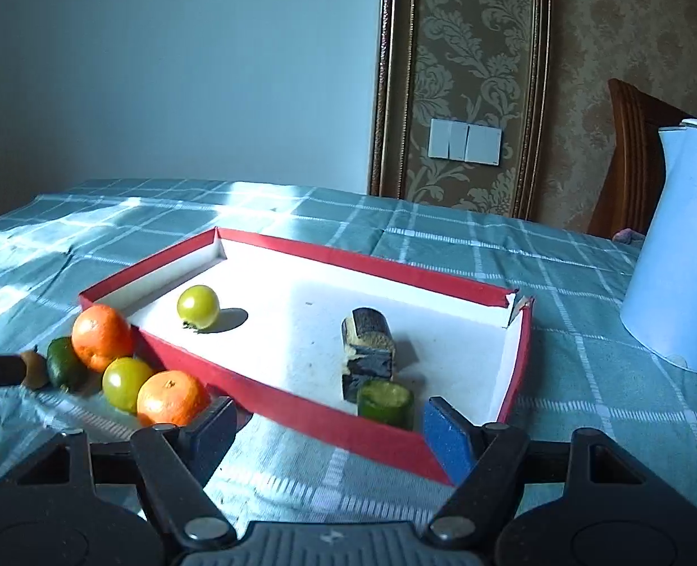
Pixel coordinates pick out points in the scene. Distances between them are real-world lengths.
The spot at pixel (520, 251) and the spot at pixel (2, 208) sit about 1.355 meters from each other.
The depth of the spot at pixel (2, 208) is 0.941 meters.
Between the spot at pixel (520, 251) and the spot at pixel (313, 262), the one lying at greater depth is the spot at pixel (520, 251).
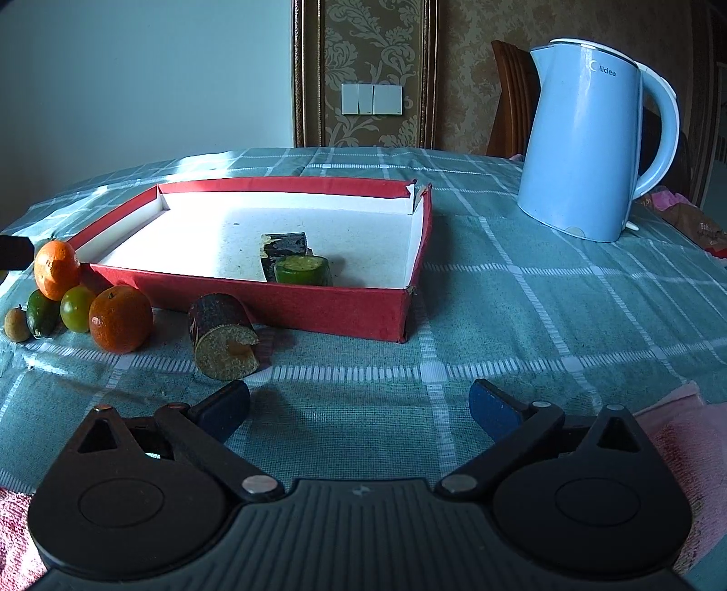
The spot at pixel (442, 422) and the spot at pixel (451, 264) sit about 0.146 meters from each other.
The depth of the spot at pixel (305, 161) is 0.537 meters.
Between the spot at pixel (451, 264) and the spot at pixel (441, 62), the one lying at greater depth is the spot at pixel (441, 62).
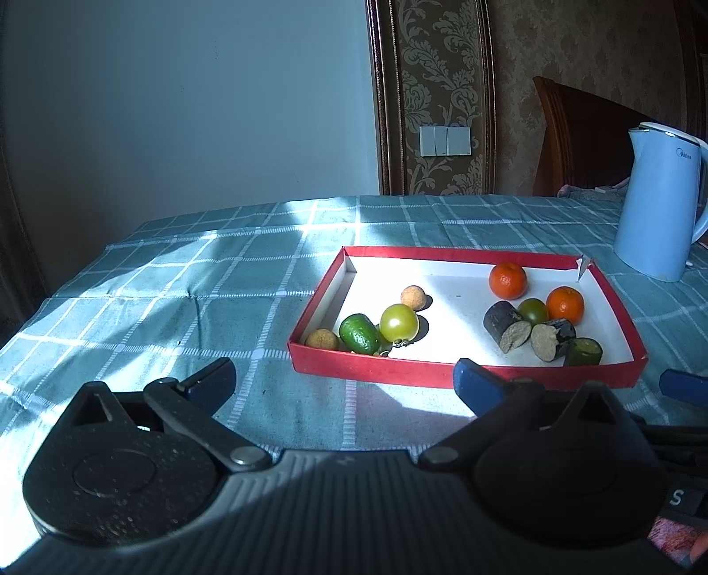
The spot at pixel (100, 354) and the spot at pixel (256, 151) sit about 0.712 meters from each other.
The depth of the spot at pixel (100, 354) is 0.298 meters.
Between the spot at pixel (230, 179) and the spot at pixel (527, 389), the one lying at greater depth is the spot at pixel (230, 179).
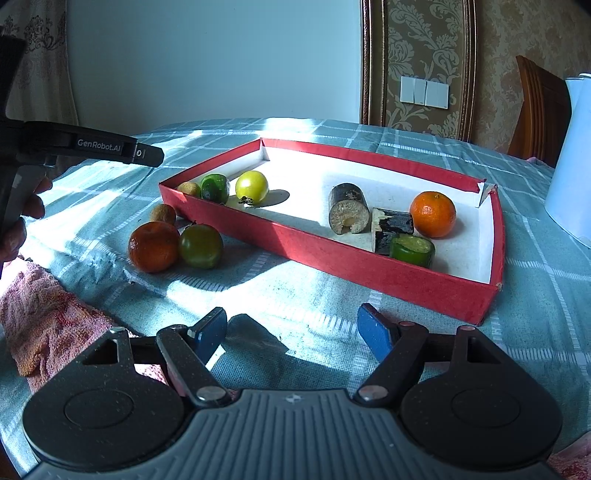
The spot at pixel (113, 144) and the spot at pixel (109, 57) sit about 1.143 meters from each other.
The depth of the spot at pixel (215, 236) is 0.200 meters.
Between the spot at pixel (324, 261) and the spot at pixel (388, 78), the one lying at greater depth is the spot at pixel (388, 78).
